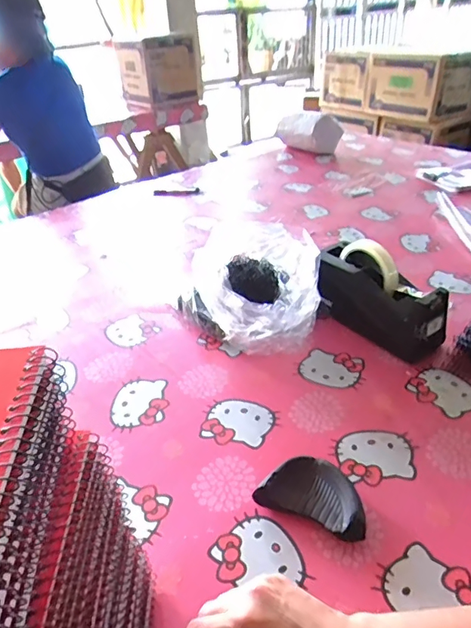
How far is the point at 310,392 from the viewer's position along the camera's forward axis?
1.952ft

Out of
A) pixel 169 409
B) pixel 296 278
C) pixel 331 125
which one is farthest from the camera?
pixel 331 125

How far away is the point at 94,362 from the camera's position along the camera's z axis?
0.666 metres

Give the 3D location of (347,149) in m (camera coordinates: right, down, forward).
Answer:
(0.357, -0.524, 1.477)

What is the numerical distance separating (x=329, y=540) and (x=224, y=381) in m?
0.245

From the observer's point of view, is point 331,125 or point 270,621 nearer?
point 270,621

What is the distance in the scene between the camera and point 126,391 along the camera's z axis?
0.612m

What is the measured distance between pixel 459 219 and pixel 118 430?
2.646ft

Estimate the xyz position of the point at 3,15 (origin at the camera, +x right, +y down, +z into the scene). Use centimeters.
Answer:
(-69.9, -90.0, 139.6)

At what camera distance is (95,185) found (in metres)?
1.732

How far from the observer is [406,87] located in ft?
7.438

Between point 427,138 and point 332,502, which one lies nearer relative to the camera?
point 332,502

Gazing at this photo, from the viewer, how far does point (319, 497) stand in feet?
1.493

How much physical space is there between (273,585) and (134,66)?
7.436 feet

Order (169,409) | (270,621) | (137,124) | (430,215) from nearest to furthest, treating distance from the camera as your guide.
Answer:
(270,621), (169,409), (430,215), (137,124)

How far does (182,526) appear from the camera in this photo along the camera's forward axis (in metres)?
0.456

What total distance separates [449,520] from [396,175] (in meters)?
1.032

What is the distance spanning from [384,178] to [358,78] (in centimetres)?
150.1

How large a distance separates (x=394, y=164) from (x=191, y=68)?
125.1cm

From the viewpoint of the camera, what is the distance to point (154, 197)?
1.258 metres

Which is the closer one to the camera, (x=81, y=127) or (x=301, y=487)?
(x=301, y=487)

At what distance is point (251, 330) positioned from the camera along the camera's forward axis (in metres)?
0.615

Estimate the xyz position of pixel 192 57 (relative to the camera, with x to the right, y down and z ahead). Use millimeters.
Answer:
(-200, -1186, 2139)
